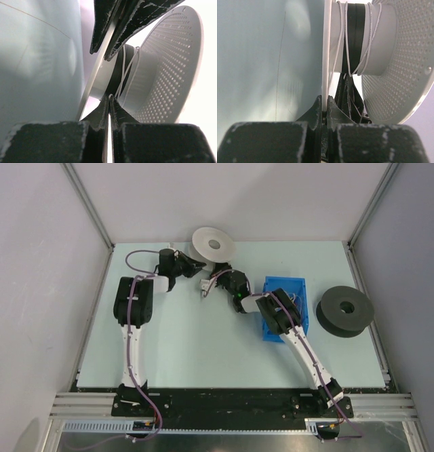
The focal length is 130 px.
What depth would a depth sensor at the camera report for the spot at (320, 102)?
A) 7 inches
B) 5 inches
B
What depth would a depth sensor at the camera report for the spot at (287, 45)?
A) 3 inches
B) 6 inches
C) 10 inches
B
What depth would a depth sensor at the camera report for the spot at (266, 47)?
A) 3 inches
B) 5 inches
B
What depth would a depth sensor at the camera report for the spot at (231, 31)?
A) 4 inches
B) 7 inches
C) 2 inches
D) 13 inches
A
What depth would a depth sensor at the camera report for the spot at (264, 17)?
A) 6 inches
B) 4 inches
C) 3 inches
B
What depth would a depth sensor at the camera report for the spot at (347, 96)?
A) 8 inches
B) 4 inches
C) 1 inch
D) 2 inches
A
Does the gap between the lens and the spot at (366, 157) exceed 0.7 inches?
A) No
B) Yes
B
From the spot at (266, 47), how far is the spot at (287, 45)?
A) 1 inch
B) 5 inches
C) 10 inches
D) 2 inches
A
